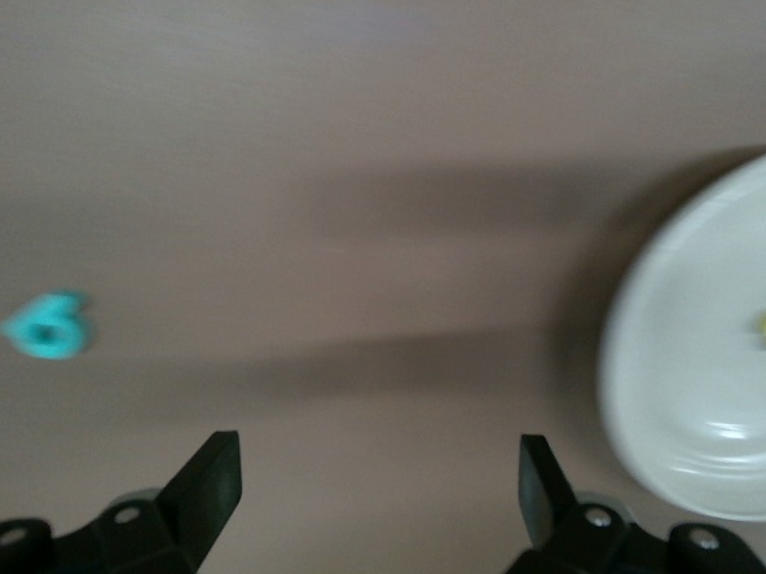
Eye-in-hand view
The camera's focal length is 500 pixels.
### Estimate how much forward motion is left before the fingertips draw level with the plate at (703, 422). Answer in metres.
Roughly 0.094 metres

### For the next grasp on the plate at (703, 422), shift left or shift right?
Right

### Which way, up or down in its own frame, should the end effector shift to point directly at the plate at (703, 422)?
Down

